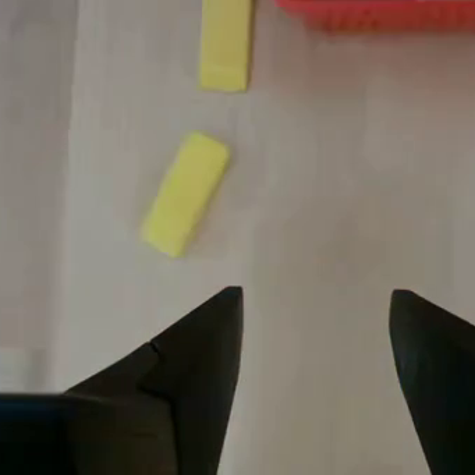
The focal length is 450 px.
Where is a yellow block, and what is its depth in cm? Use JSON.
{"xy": [192, 177], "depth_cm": 20.8}
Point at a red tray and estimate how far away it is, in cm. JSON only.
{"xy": [339, 13], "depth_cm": 17.8}
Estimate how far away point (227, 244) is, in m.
0.22
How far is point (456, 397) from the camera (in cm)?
7.5
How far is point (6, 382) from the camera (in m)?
0.23
